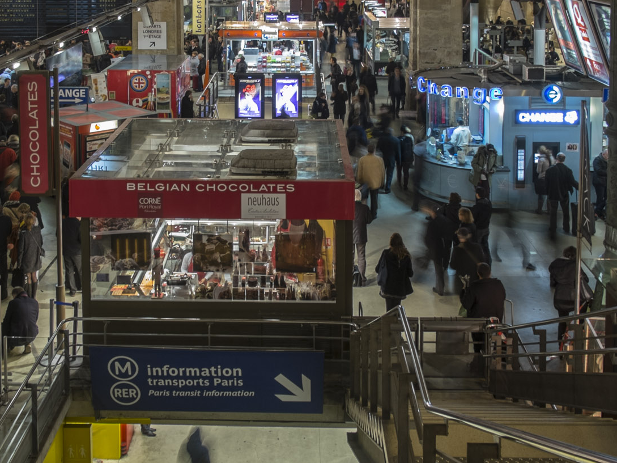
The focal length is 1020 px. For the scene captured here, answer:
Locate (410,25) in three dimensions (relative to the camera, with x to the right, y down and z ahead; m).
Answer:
(2.92, -5.90, 29.47)

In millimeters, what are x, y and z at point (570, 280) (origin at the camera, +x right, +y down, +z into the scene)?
(3022, 569, 11919)

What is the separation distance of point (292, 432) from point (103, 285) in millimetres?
2986

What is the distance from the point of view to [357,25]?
52.2 m

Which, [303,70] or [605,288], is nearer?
[605,288]

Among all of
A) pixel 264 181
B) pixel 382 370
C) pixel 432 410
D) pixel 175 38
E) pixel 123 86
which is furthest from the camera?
pixel 175 38

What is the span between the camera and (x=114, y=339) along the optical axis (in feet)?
34.5

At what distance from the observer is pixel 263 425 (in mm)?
9873

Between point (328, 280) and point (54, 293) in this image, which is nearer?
point (328, 280)

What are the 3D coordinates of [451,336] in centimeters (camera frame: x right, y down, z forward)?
(151, 111, 1088)

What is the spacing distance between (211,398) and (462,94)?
1218 cm

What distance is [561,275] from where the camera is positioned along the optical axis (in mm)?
11977

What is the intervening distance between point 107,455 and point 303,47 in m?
27.4

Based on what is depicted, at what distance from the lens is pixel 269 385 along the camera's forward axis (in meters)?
9.66

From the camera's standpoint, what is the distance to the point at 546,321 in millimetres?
9258

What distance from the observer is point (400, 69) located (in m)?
29.1

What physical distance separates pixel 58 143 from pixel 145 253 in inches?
63.3

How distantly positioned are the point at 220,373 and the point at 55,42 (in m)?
9.77

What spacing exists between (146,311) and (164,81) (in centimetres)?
1469

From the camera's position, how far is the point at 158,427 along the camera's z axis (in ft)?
38.9

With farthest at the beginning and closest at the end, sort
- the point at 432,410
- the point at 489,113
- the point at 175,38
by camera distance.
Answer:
1. the point at 175,38
2. the point at 489,113
3. the point at 432,410

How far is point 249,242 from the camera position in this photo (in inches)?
419

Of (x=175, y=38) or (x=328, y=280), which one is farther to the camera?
(x=175, y=38)
